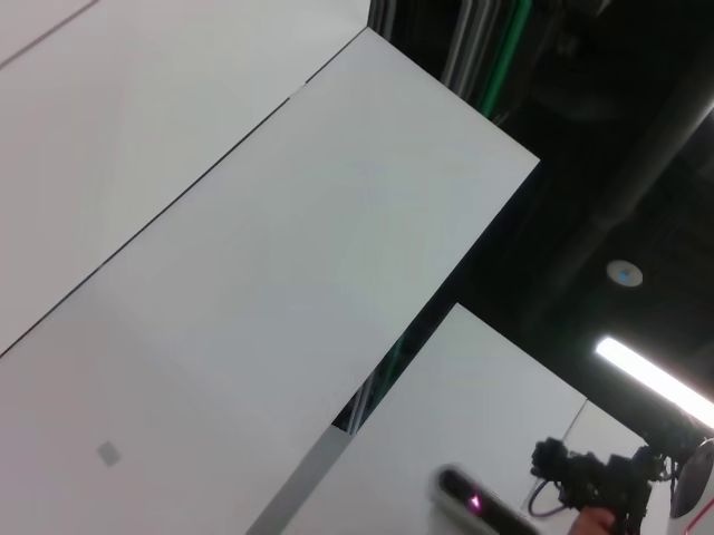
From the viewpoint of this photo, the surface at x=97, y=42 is 27.8 in away.
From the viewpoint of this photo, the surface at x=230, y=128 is 40.0 in away.
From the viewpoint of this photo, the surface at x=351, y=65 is 46.5 in away.
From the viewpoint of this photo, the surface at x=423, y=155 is 44.8 in away.
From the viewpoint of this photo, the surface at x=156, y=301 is 36.6 in away.
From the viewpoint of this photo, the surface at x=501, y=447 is 61.0 in away.
